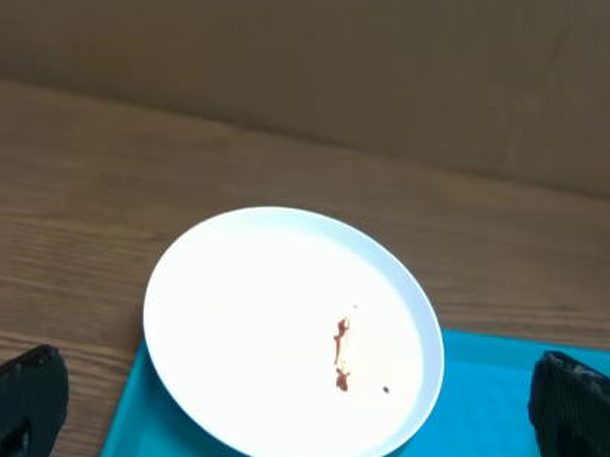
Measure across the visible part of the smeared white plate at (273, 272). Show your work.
Real size ≈ 18.1 cm
Opposite edges: (145, 336), (440, 336)
Size in pixels = 440 - 145 = 295 px
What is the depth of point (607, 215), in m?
0.615
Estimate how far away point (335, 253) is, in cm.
35.3
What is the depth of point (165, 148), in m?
0.514
